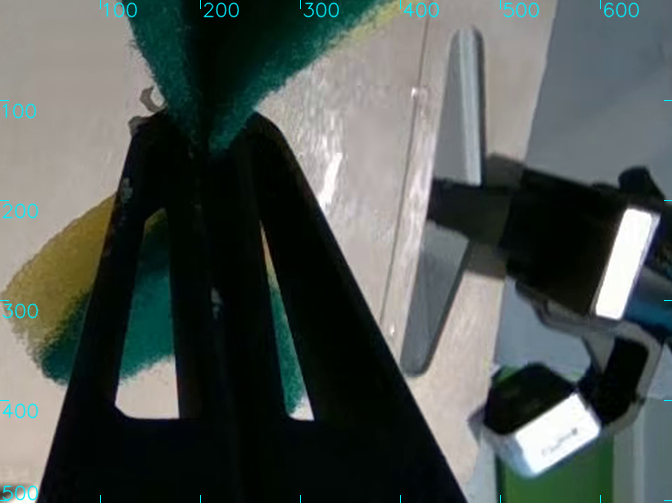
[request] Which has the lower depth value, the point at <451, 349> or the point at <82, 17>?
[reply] the point at <82, 17>
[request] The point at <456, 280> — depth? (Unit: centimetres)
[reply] 41.5 centimetres
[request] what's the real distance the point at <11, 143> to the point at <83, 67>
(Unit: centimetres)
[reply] 4.1 centimetres
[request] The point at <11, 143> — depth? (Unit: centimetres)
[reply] 32.6 centimetres
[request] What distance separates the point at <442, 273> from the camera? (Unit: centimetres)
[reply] 41.7 centimetres
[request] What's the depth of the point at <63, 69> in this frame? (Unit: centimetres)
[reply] 33.3 centimetres
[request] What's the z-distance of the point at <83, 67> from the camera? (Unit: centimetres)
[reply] 33.7 centimetres
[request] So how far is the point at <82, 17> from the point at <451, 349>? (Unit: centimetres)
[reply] 21.4 centimetres
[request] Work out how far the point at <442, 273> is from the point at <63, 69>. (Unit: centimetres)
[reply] 18.6 centimetres
